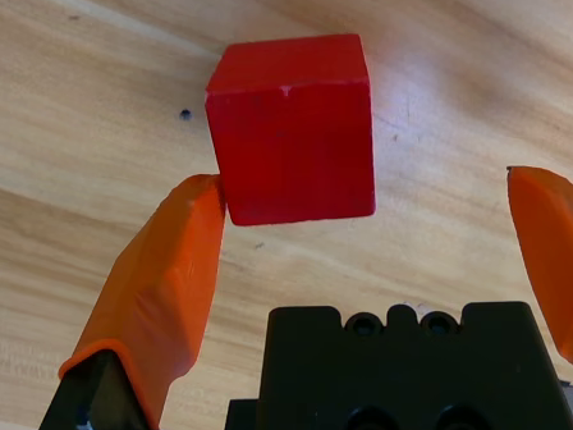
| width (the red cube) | 3.9 cm |
